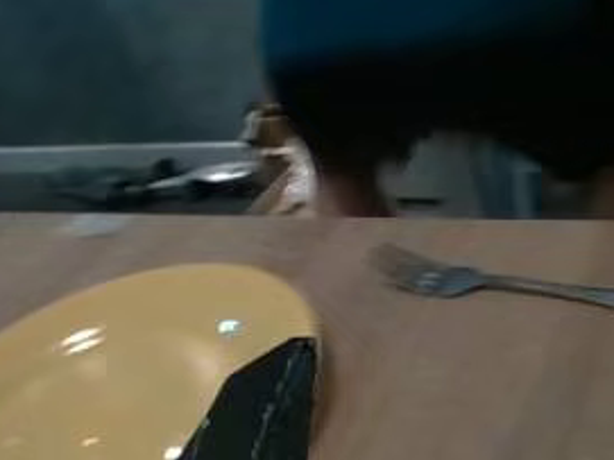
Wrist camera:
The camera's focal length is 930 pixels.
(1) Find a yellow plate. Give the pixel, then the depth in centimetres.
Solution: (48, 429), 45 cm
(2) Give a pixel on the fork, and its distance along the optical axis in centimetres.
Solution: (553, 291), 43 cm
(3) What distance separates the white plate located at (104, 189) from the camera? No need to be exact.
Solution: I can't tell, because I don't see any white plate.
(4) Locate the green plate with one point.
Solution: There isn't a green plate in this view.
